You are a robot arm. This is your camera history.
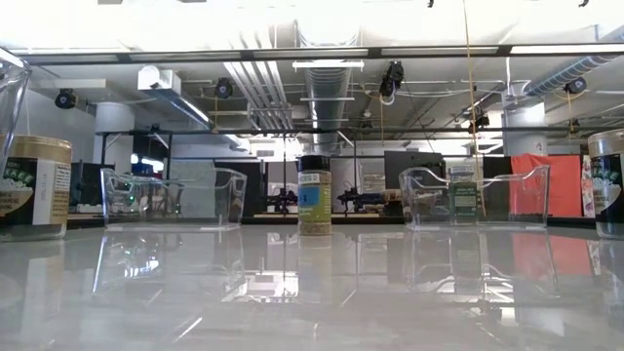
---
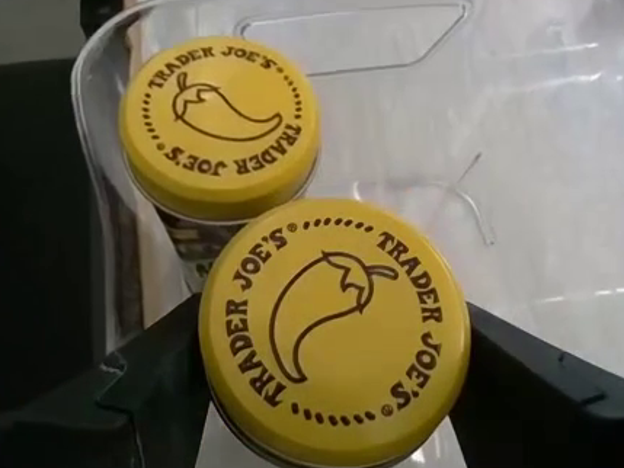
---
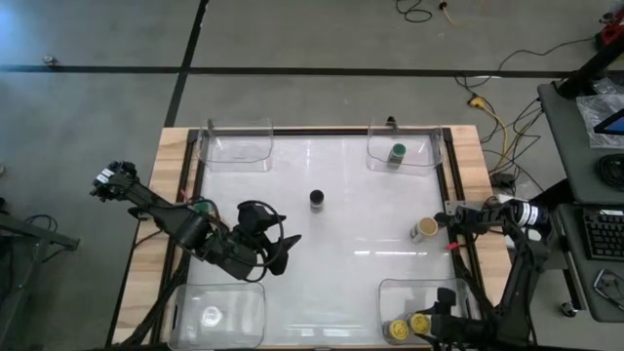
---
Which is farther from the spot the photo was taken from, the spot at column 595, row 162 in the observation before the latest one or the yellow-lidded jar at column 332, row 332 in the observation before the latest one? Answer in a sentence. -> My answer is the spot at column 595, row 162 in the observation before the latest one.
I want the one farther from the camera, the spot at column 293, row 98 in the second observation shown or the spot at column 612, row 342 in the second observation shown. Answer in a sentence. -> That would be the spot at column 612, row 342 in the second observation shown.
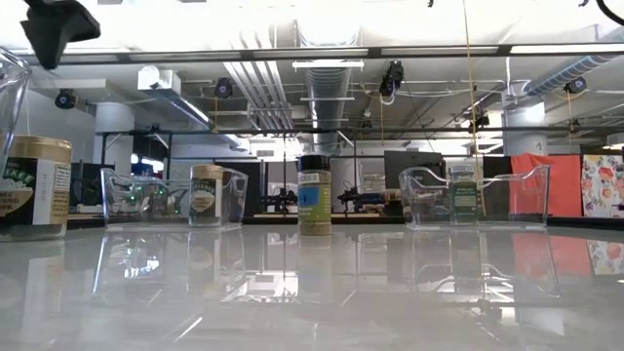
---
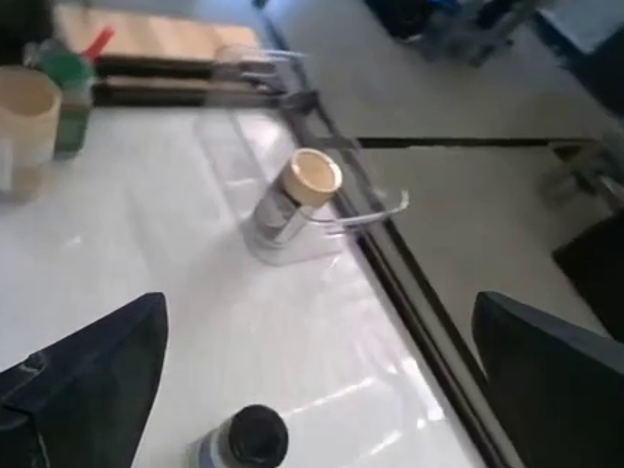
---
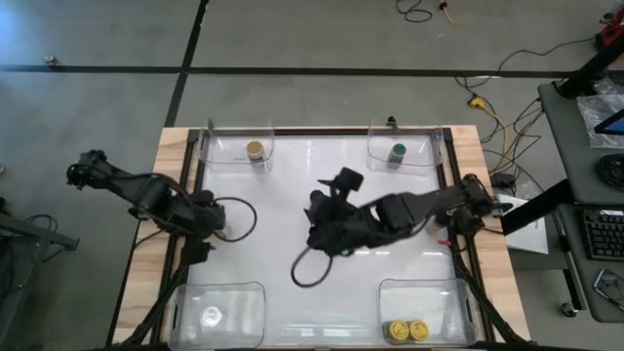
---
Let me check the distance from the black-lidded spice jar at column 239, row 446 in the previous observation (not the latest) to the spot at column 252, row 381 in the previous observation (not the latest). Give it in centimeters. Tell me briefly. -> 14.4 centimeters
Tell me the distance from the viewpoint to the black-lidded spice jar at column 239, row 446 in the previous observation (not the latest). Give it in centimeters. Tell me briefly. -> Maybe 30.9 centimeters.
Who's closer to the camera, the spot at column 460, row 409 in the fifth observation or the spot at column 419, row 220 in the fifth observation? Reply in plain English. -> The spot at column 460, row 409 in the fifth observation, I think.
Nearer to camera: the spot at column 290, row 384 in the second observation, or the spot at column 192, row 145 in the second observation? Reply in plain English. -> The spot at column 290, row 384 in the second observation, by the look of it.
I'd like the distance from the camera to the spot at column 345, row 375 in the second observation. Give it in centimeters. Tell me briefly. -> Roughly 8.0 centimeters.
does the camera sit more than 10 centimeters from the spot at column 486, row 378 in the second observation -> nope
